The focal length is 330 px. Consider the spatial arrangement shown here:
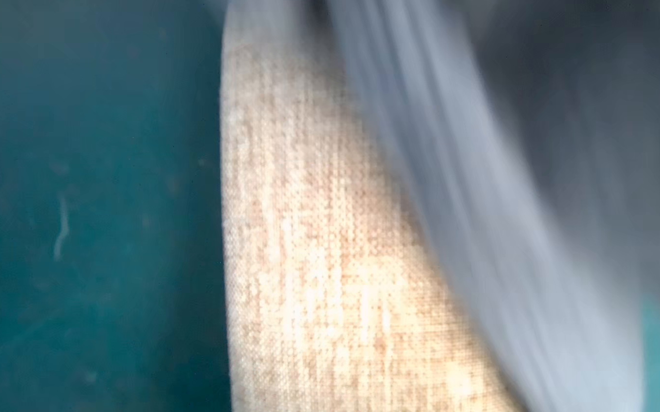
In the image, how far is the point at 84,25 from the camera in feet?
0.30

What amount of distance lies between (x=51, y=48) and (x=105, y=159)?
26 mm

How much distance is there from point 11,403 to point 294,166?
0.287ft

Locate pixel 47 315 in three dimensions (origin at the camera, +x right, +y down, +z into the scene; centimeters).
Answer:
(-6.7, 2.5, 8.8)

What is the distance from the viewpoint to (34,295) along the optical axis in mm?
88

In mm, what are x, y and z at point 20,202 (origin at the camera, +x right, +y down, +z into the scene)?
(-71, -1, 87)

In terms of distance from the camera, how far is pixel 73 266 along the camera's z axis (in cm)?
8.9

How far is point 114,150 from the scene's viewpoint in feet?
0.30

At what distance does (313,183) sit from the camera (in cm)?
6.3

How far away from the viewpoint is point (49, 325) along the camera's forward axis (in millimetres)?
88

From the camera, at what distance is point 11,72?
87 millimetres

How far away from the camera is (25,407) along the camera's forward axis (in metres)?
0.09

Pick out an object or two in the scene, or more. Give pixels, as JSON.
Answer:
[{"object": "beige eyeglass case", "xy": [354, 273]}]

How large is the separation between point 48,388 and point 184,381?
29mm
